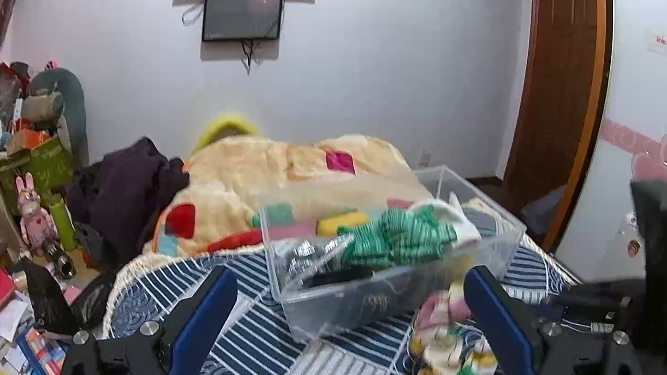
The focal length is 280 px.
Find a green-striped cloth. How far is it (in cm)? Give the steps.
Location: (401, 237)
Edge pixels: (350, 244), (453, 228)
Size in the image = sqrt((453 - 350)^2 + (244 - 228)^2) = 104 px
True size: about 9.1 cm
Distance = focal length * true size / size in the image = 280 * 9.1 / 104 = 24.5 cm
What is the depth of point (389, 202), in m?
0.380
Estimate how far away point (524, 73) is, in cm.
187.2
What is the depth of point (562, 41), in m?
1.436
